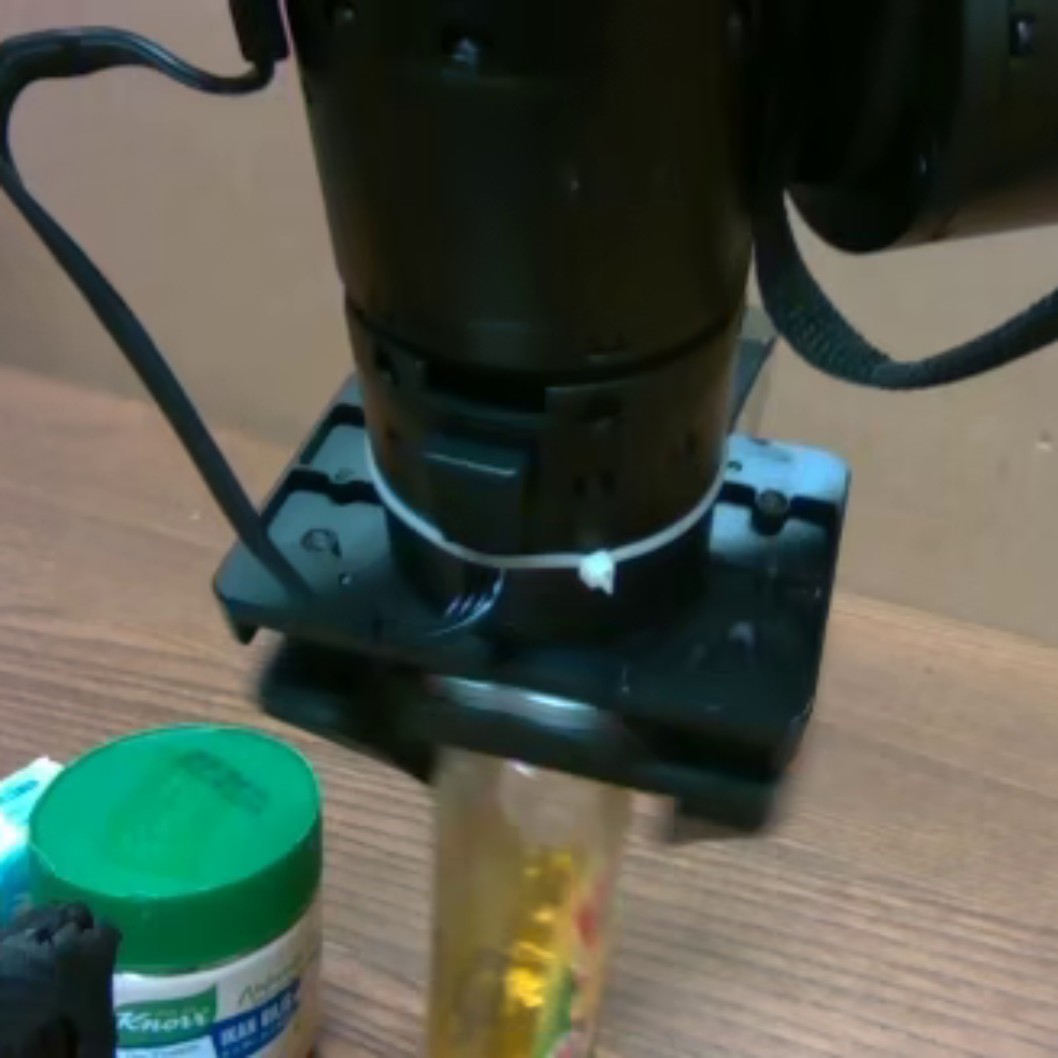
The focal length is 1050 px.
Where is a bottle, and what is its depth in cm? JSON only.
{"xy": [533, 824], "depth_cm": 22.1}
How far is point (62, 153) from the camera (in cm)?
71.3
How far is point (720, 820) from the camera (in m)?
0.178
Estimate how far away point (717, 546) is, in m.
0.187
